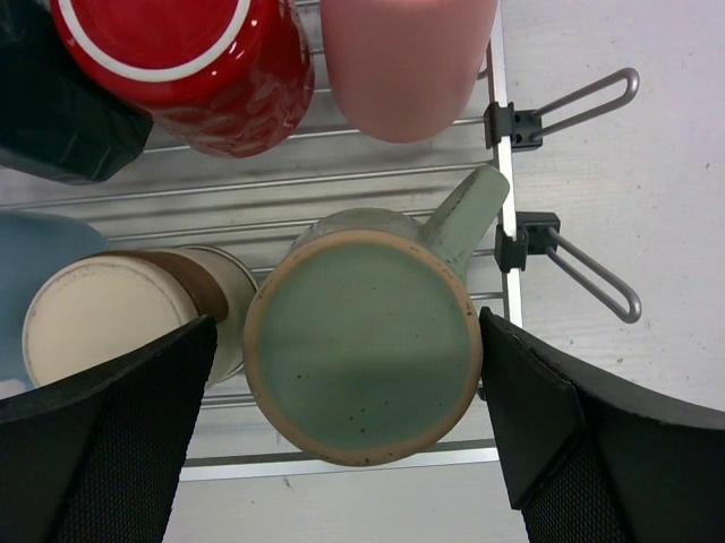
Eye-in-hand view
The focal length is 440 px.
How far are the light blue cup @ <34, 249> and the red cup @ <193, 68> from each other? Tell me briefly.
Around 10.8 centimeters, point to point.
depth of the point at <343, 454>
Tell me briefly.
13.2 centimeters.
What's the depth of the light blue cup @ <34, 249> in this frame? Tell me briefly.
Estimated at 18.7 centimeters.
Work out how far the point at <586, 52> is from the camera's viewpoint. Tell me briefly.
Estimated at 27.4 centimeters.
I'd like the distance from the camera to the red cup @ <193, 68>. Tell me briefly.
Estimated at 15.2 centimeters.
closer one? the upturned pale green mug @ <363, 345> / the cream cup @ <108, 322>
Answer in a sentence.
The upturned pale green mug sits closer.
